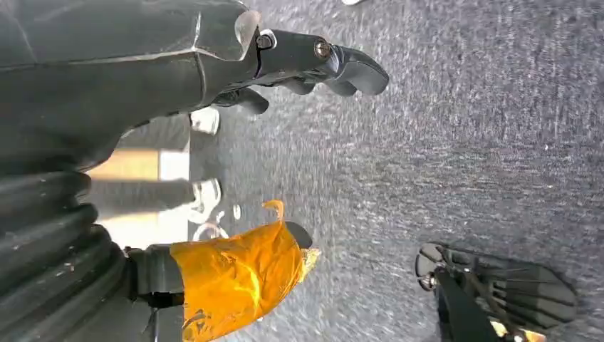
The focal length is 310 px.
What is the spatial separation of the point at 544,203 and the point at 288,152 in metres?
0.562

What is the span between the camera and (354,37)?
675 millimetres

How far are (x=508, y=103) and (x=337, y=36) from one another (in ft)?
1.293

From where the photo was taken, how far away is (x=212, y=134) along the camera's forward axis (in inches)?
44.67

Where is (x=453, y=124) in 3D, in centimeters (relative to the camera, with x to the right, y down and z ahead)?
(25.9, -8.3, 52.5)

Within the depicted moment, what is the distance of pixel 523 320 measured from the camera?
441mm

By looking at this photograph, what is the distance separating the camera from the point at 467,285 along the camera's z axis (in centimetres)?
46.0

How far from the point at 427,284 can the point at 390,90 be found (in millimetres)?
370

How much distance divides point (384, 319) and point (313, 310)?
212mm

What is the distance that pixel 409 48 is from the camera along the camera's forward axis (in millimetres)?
580

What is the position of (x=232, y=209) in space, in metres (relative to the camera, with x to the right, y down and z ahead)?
(-0.230, 0.124, 1.039)

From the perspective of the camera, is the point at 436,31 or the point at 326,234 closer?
the point at 436,31

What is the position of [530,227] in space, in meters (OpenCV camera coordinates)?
(0.336, 0.080, 0.448)

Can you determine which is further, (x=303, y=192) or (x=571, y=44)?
(x=303, y=192)

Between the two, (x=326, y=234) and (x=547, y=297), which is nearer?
(x=547, y=297)

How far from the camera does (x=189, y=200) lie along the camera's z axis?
4.004ft

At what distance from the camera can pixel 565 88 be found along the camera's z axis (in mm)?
417

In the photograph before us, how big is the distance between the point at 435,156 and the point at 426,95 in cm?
11.1

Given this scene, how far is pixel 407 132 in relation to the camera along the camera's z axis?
1.927 feet

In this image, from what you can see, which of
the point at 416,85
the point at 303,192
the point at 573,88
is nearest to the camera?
the point at 573,88

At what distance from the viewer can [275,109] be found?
2.870 ft

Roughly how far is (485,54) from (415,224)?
308mm

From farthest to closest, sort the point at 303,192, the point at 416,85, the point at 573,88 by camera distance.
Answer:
the point at 303,192 → the point at 416,85 → the point at 573,88
